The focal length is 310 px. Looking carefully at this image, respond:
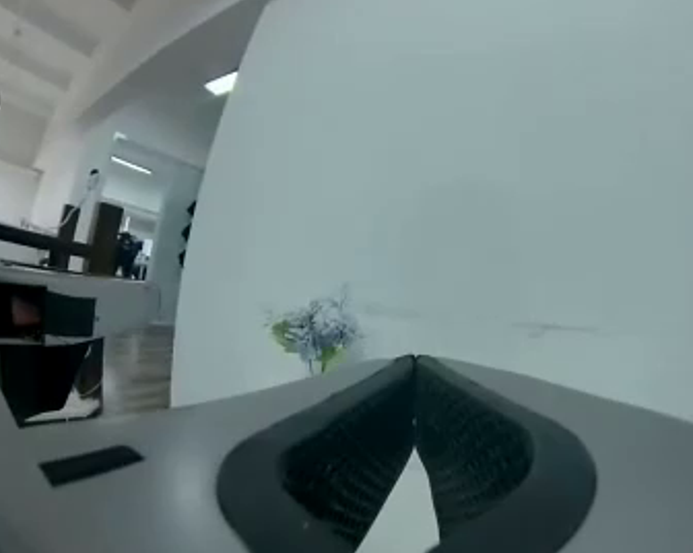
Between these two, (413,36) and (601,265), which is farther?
(413,36)

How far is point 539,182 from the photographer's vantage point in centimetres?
44.5

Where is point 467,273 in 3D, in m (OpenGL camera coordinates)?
(0.205, 0.001, -0.511)

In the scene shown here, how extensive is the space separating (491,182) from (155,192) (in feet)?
17.160

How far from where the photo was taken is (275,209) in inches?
30.83

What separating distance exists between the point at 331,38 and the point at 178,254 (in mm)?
4657

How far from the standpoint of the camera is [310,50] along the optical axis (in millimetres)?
804

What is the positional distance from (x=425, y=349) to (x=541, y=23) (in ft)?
2.365

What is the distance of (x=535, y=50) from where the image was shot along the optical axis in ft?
1.461

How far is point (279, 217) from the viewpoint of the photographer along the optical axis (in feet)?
2.530

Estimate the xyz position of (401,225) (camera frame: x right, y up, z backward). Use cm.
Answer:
(10.3, 9.6, -58.8)

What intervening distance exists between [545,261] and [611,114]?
301mm

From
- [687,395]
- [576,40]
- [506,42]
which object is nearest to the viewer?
[687,395]

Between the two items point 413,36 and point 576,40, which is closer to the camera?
point 576,40

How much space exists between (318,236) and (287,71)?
57.0 cm

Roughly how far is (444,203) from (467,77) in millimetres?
287

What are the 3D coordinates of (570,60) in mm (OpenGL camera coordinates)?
(422, 410, -406)

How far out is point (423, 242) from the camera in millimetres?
559

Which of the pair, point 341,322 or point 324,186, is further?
point 324,186

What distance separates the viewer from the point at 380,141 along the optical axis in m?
0.630

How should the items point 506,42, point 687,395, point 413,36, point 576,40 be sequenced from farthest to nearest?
point 413,36 > point 506,42 > point 576,40 > point 687,395

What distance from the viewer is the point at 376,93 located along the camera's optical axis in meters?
0.650

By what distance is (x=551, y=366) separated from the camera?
0.425m
